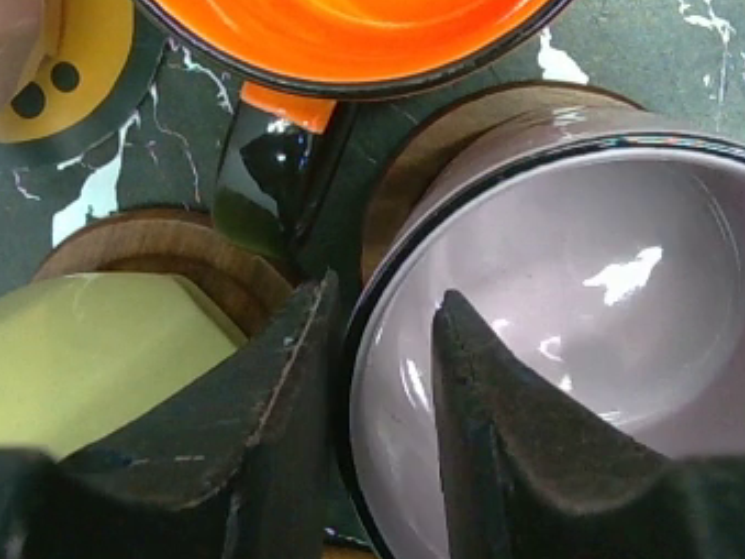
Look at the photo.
(1) After a quarter turn to the right, which edge would the mauve cup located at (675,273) be closer to, the top or bottom?
A) bottom
B) top
Solution: A
(2) If you were moving the mauve cup instead, would you move it right or left, as the camera sees it, to put it dead centre?
A) right
B) left
Solution: B
